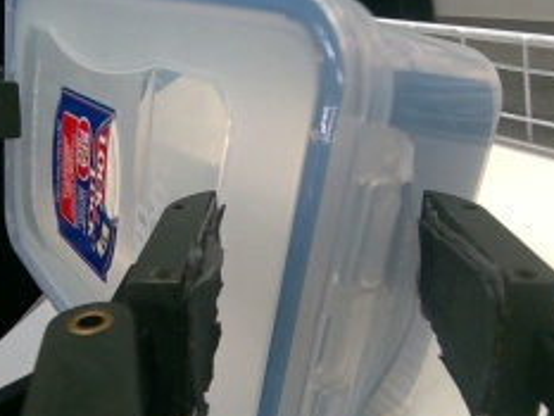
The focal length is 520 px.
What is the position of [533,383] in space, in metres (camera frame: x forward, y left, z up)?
(0.076, -0.038, -0.026)

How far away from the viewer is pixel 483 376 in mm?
79

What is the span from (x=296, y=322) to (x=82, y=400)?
4.5cm

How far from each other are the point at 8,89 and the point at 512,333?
206mm

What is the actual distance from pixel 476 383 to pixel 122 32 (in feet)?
0.477

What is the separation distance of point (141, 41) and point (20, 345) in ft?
1.633

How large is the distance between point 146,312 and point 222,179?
49mm

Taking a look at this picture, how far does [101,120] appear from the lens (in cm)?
18.6

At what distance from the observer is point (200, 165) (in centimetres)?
12.7

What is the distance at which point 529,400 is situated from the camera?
0.077 m

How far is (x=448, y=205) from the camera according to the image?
9.8 centimetres

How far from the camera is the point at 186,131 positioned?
0.135 m

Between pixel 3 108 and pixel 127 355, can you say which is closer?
pixel 127 355

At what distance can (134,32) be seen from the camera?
6.32 inches

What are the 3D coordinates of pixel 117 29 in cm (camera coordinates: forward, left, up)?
(16.9, 5.3, 5.9)

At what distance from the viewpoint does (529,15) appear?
1600 mm

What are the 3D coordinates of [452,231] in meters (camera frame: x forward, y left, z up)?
(0.092, -0.031, -0.004)

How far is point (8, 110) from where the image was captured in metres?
0.212

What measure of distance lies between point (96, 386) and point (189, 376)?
2.3cm
